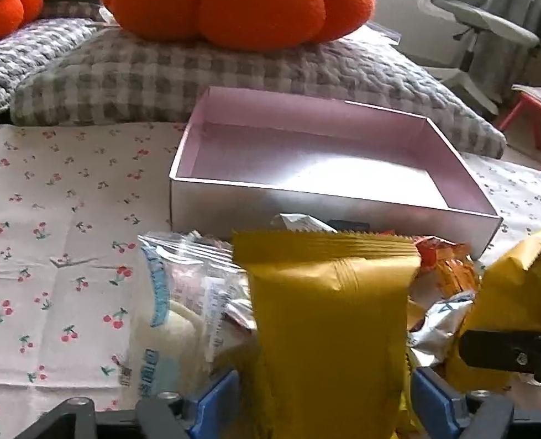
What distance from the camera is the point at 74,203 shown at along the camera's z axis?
0.318m

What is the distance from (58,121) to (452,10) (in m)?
1.746

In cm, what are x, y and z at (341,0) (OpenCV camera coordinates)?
(7.6, -26.7, 44.0)

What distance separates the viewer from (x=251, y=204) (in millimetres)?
272

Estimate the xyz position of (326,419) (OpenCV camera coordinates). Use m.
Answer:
(0.019, 0.072, 0.135)

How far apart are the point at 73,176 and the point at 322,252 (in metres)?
0.292

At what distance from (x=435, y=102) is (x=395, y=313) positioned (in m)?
0.434

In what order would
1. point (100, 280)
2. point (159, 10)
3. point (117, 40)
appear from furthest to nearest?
point (117, 40) → point (159, 10) → point (100, 280)

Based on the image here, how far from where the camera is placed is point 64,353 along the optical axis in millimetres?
207

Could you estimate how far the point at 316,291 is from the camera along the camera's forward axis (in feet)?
0.450

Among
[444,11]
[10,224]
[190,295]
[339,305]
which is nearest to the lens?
[339,305]

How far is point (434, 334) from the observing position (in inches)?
7.76

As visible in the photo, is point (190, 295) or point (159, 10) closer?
point (190, 295)

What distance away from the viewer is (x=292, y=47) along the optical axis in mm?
489

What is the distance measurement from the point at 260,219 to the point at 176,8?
0.939 ft

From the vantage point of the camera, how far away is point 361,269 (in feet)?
0.476

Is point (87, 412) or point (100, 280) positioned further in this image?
point (100, 280)

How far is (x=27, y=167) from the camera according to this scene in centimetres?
35.4

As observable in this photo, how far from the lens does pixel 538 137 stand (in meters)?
1.582

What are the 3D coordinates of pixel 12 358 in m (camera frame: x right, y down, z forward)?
(-0.155, 0.073, 0.198)

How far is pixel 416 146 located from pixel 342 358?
0.374 m

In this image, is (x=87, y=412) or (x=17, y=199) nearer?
(x=87, y=412)

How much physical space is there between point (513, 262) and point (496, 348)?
0.041m
